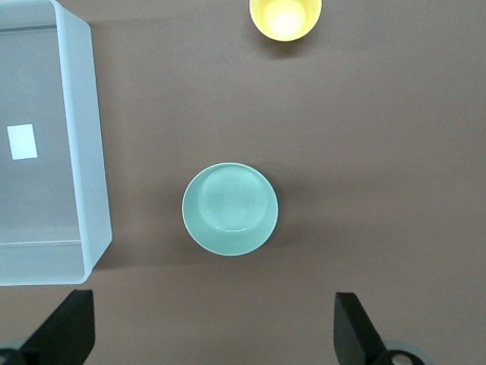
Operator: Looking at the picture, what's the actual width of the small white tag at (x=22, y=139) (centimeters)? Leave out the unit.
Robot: 3.6
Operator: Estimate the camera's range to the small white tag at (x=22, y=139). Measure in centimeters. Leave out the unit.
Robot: 55.3
